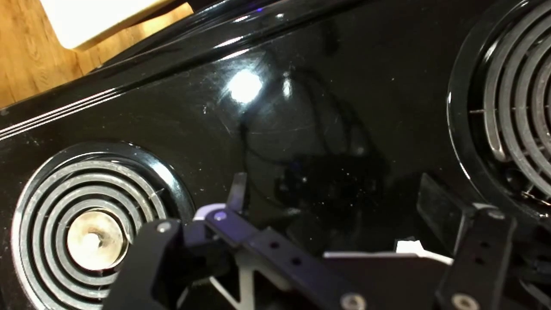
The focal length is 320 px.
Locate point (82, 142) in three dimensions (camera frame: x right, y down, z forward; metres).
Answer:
(-0.186, -0.013, 0.302)

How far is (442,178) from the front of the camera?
0.265 metres

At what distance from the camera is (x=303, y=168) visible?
0.279 meters

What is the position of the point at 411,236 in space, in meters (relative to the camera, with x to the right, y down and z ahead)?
(0.113, 0.068, 0.267)

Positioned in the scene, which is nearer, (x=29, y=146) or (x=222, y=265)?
(x=222, y=265)

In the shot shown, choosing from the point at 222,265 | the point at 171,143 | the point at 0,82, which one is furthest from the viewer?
the point at 0,82

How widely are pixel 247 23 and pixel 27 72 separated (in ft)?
4.852

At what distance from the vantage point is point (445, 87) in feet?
0.871

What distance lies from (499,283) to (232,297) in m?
0.077

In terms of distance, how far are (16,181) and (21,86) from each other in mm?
1349

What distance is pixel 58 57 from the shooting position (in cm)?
130.9

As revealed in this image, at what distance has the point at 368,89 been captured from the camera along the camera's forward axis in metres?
0.273

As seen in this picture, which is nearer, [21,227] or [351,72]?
[351,72]

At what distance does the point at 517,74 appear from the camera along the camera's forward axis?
0.255m

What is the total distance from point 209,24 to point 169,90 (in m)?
0.109

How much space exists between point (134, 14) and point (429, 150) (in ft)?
1.273

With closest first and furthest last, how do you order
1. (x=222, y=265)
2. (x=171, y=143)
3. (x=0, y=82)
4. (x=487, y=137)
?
(x=222, y=265), (x=487, y=137), (x=171, y=143), (x=0, y=82)

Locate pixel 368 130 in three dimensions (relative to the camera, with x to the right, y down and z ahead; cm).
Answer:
(7.9, -2.2, 27.3)

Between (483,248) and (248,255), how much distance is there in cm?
6.7

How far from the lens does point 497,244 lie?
0.092 meters

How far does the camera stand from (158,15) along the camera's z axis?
43.2cm

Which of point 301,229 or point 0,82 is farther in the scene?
point 0,82

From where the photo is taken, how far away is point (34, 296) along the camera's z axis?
300 mm
